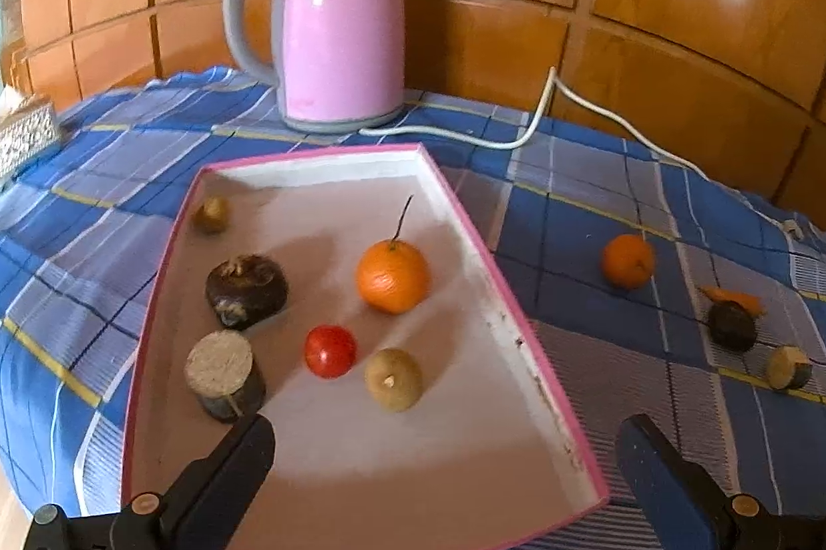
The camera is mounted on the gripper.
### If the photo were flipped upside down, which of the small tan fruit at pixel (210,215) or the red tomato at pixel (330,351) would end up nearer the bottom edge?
The small tan fruit.

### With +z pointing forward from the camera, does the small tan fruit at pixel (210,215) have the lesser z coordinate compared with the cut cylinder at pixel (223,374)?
No.

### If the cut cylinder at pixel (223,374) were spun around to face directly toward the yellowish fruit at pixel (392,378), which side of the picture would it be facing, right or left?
Right.

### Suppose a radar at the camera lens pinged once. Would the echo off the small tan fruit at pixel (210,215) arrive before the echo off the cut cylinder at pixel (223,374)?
No.

